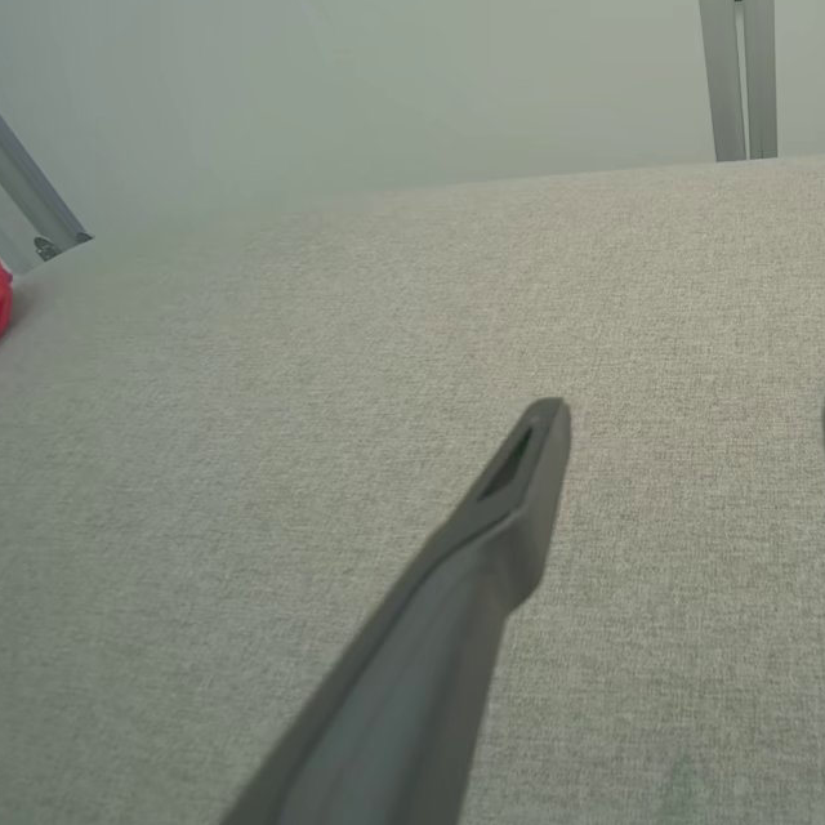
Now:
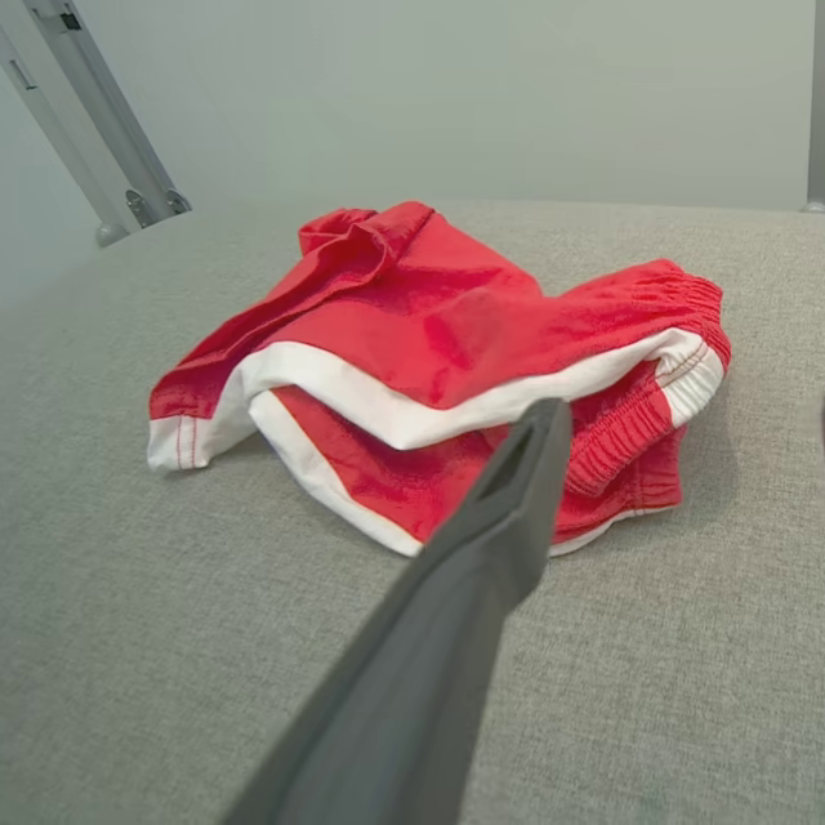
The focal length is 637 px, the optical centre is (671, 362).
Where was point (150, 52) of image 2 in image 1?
[40, 91]
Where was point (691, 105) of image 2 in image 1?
[591, 82]
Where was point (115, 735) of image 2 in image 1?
[40, 697]
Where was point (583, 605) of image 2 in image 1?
hidden
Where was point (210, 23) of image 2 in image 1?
[99, 55]
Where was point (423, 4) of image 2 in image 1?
[312, 11]
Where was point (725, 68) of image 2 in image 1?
[618, 43]
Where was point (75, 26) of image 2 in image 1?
out of view
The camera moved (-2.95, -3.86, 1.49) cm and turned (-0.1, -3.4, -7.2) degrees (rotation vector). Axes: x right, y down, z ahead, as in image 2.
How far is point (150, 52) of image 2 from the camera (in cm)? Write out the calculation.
Match in image 1: (40, 91)
Lens distortion: too large to triangulate
Estimated depth ≈ 82.3 cm
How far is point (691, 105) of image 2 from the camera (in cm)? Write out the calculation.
Match in image 1: (591, 82)
Lens distortion: small
Corrected for the turn = (591, 82) rotated by (0.1, 3.4, 7.2) degrees = (665, 76)
Parallax in y = 76 - 105 = -29 px
Pixels from centre = 76 - 362 = -286 px
Depth = (focal length · move down - pixels from centre · move ahead) / parallax = (637 · (-3.86) - (-286) · 1.49) / (-29) = (-2458.82 - (-426.14)) / (-29) = -2032.68 / (-29) = 70.1 cm
